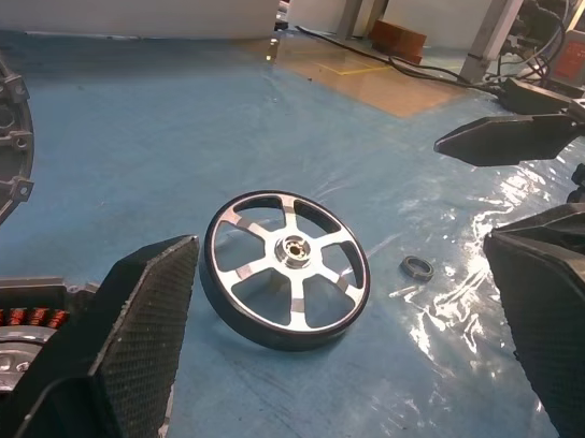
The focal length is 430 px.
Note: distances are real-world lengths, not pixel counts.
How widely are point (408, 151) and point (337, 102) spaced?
0.148m

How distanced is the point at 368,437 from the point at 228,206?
119 mm

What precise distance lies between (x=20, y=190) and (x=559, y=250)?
6.37 inches

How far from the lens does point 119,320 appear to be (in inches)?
2.54

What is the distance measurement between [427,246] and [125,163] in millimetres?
215

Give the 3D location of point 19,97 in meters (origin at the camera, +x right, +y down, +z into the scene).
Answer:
(-0.088, -0.039, 0.133)

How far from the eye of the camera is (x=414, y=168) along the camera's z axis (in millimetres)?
407

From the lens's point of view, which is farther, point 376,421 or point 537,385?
point 376,421

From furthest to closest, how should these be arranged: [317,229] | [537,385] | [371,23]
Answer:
[371,23] → [317,229] → [537,385]

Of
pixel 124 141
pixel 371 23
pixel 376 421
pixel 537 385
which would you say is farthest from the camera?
pixel 371 23

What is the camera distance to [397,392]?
7.01 inches

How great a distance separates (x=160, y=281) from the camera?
0.262 ft

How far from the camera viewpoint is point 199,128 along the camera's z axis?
1.226 ft

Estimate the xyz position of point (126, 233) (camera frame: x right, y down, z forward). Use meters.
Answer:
(-0.087, 0.008, 0.222)

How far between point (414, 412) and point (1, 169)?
0.179 meters

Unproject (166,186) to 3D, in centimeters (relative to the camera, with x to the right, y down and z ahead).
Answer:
(-8.2, -2.1, 27.4)

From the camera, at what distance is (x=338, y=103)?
1.802 ft

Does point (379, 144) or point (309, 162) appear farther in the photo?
point (379, 144)

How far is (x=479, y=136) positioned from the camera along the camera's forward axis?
21.8 centimetres

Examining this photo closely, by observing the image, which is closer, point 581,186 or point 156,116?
point 581,186

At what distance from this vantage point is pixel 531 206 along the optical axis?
392 mm

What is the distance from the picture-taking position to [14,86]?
0.429 feet

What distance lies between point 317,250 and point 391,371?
64mm
